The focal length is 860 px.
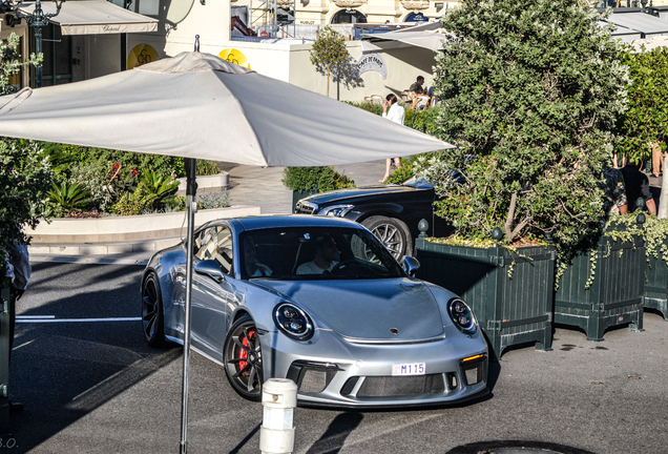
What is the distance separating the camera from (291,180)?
577 inches

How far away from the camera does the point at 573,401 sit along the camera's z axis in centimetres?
680

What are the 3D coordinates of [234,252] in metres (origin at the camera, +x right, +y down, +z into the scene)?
(-0.85, 0.22, 7.31)

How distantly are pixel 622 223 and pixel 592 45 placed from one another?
6.92 feet

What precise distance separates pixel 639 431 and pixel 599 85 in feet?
11.5

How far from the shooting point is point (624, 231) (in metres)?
9.09

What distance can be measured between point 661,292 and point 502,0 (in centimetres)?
397

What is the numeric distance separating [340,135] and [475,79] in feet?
11.3

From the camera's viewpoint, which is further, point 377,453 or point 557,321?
point 557,321

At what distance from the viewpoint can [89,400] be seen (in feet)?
21.5

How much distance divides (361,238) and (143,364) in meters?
2.25

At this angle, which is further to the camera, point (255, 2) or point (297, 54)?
point (255, 2)

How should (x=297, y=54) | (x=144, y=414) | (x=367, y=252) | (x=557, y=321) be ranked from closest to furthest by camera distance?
(x=144, y=414) < (x=367, y=252) < (x=557, y=321) < (x=297, y=54)

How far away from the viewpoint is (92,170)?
14.5 metres

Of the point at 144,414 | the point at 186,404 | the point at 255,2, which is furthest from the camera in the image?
the point at 255,2

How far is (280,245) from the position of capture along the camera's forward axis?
7387 mm

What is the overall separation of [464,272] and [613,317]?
6.49ft

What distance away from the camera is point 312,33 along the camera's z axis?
41344mm

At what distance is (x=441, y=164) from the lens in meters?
8.68

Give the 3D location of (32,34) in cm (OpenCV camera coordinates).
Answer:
(-825, -527, 2344)

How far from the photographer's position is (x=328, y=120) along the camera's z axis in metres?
5.30

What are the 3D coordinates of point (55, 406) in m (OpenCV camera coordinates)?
(-2.09, 1.34, 6.42)
